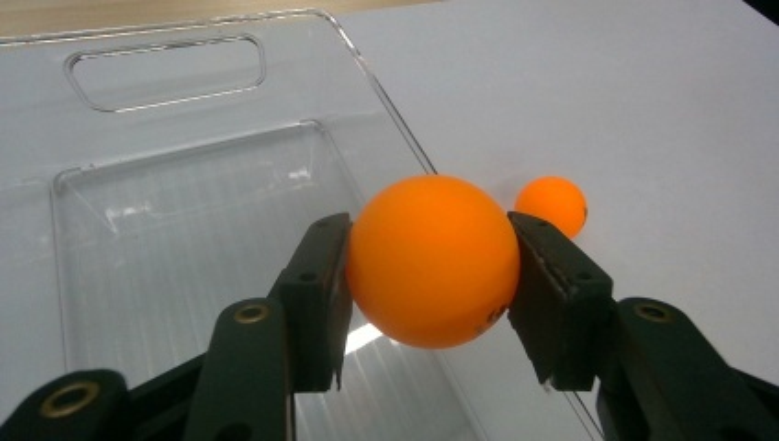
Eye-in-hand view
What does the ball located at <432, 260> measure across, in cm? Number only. 3.3
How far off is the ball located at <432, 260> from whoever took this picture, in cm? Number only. 6.9
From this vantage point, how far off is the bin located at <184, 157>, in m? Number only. 0.233
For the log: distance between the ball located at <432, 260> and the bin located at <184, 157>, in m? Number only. 0.212
